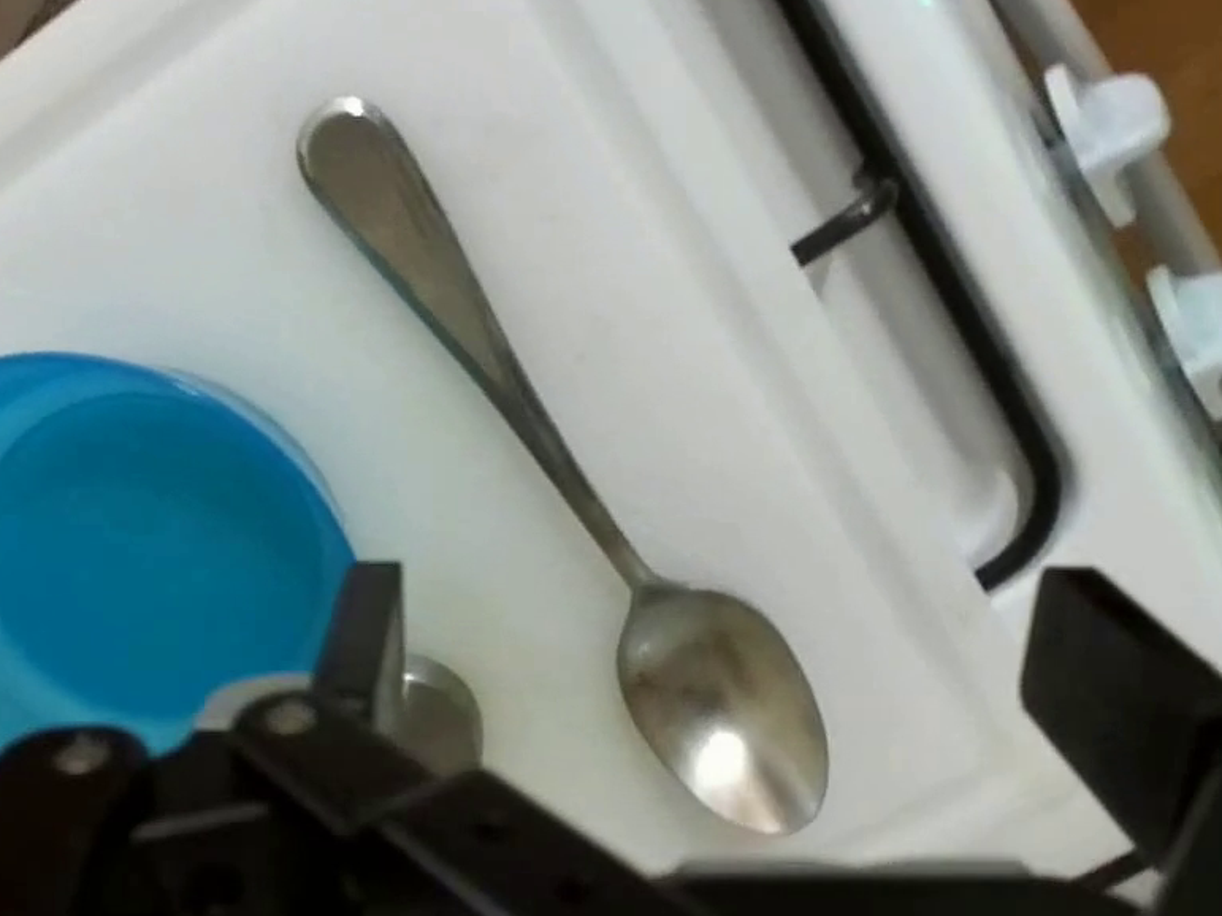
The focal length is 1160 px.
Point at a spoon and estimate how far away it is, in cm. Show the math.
Location: (718, 699)
Edges: (325, 105), (805, 825)
Size in pixels = sqrt((805 - 325)**2 + (825 - 105)**2) = 865 px
Real size ~ 19.3 cm
Distance from the camera = focal length * real size / size in pixels = 1160 * 19.3 / 865 = 25.9 cm
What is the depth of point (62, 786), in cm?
10.2
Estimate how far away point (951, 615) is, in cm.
28.4
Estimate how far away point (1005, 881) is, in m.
0.10
